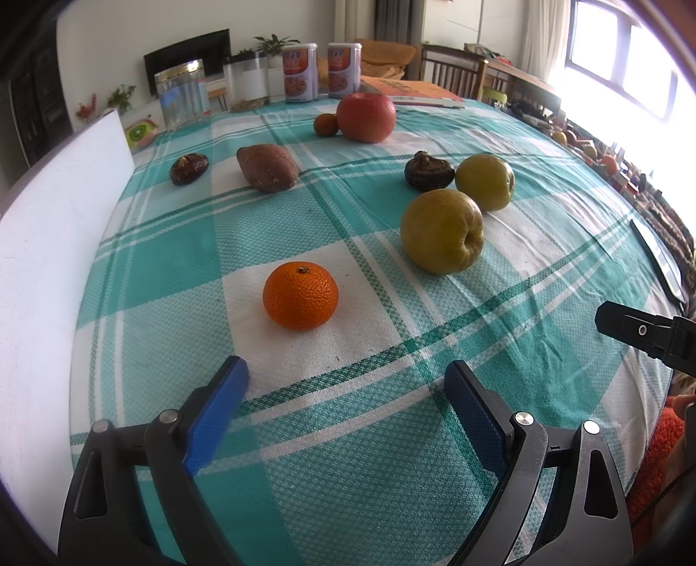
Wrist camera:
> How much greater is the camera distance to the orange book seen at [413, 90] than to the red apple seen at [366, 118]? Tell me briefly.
It's 7.2 in deeper.
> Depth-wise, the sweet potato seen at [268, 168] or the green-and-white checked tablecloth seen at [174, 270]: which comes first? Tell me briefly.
That's the green-and-white checked tablecloth.
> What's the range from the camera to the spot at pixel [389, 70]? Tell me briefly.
Its depth is about 52.3 in.
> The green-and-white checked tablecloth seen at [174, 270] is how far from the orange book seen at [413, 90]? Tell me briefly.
It's about 21.2 in.
